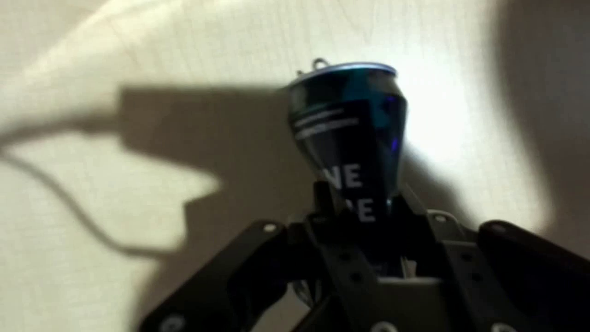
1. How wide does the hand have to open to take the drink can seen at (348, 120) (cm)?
Approximately 4.4 cm.
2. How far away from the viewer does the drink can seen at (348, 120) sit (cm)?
Approximately 12.9 cm.
